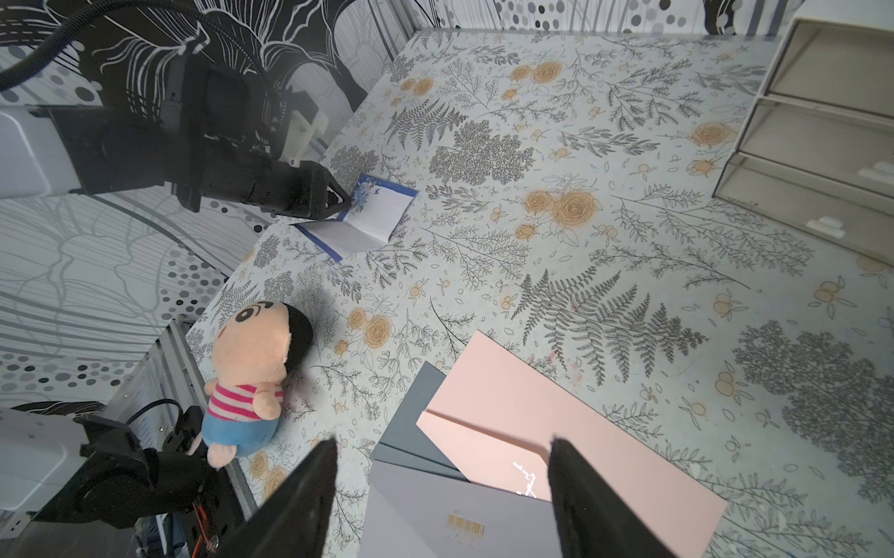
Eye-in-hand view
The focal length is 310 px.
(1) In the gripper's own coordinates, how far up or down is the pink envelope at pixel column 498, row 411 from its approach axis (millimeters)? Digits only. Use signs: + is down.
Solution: 148
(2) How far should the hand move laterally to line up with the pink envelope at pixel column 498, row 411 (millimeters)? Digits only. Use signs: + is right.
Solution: 51
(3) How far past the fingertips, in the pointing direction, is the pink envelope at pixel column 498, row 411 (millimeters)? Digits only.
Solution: 150
